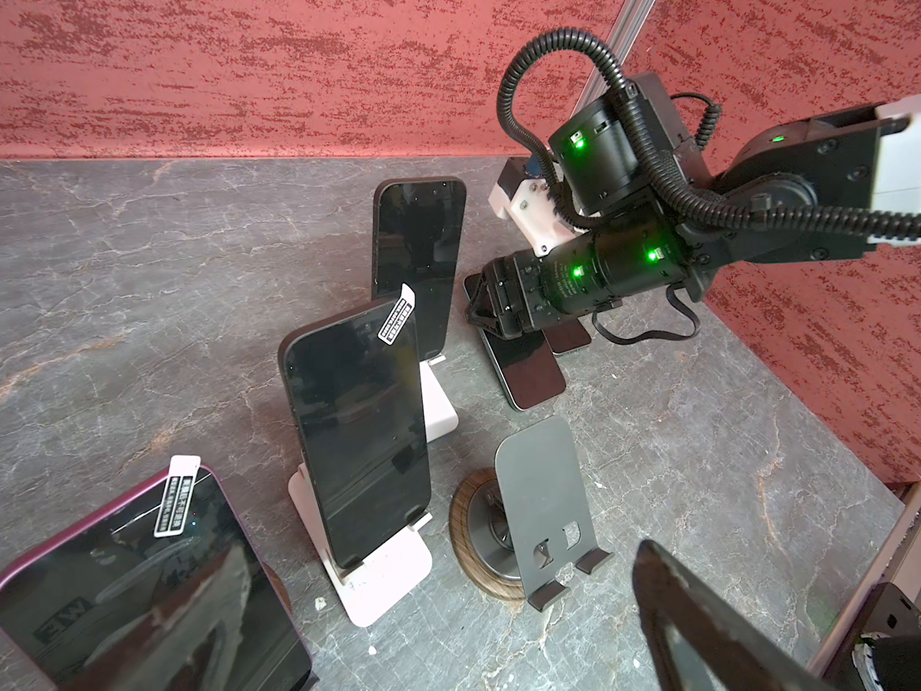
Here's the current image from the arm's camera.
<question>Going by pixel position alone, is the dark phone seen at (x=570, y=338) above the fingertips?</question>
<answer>Yes</answer>
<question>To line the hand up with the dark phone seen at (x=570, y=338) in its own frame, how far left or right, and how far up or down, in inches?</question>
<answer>6.3 in to the right / 4.6 in down</answer>
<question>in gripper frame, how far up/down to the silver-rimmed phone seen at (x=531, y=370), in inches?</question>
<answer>4.7 in down</answer>
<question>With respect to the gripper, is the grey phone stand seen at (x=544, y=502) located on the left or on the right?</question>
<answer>Right</answer>
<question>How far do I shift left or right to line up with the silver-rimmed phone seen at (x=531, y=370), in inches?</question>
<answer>3.9 in to the right</answer>
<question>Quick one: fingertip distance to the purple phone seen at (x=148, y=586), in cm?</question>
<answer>13.4 cm</answer>
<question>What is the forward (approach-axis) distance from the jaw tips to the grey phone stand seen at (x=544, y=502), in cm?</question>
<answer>12.2 cm</answer>
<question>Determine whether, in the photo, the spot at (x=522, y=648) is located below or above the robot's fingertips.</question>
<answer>Below</answer>
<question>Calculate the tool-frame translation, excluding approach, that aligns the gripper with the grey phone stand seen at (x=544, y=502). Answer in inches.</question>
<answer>2.8 in to the right / 4.5 in down</answer>
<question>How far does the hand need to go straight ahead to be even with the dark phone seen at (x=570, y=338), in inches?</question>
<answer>14.0 in</answer>
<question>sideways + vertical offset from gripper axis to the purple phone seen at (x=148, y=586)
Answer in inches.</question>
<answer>4.5 in to the left / 2.4 in down</answer>
